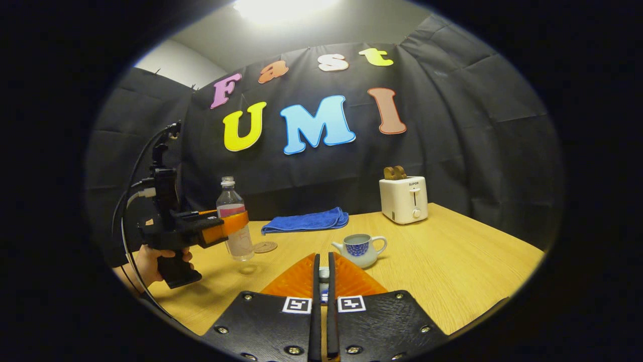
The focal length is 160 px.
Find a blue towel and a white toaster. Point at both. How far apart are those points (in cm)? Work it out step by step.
Blue towel: pixel (331, 219), depth ≈ 61.1 cm
White toaster: pixel (403, 192), depth ≈ 45.6 cm
Difference in the image plane ≈ 24.8 cm
Depth difference = 61.1 − 45.6 = 15.5 cm
Straight-line distance = √(difference in the image plane² + depth difference²) = √(24.8² + 15.5²) = 29.2 cm
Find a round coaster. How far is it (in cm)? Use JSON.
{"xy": [264, 247], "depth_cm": 44.7}
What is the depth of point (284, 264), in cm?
33.7
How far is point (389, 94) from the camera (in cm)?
67.5
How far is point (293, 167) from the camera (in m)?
0.739
